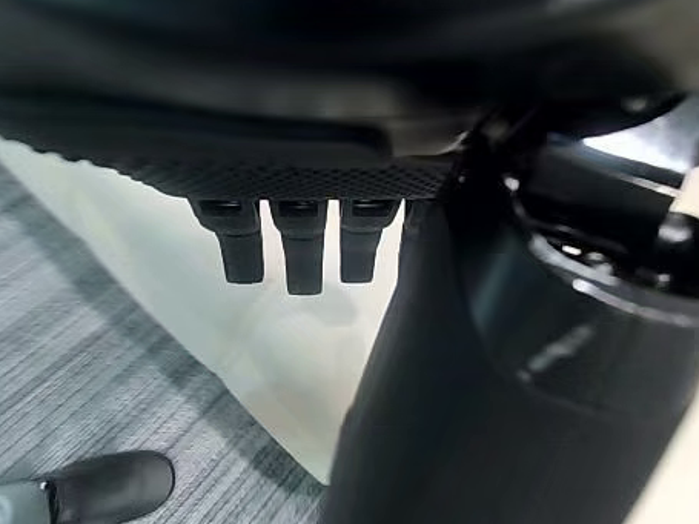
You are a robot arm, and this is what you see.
3D dist pixel (386,368) to pixel (0,312): 0.67 m.
depth to pixel (159,404): 0.59 m.
est. distance pixel (135,85) to pixel (463,514): 0.08 m.
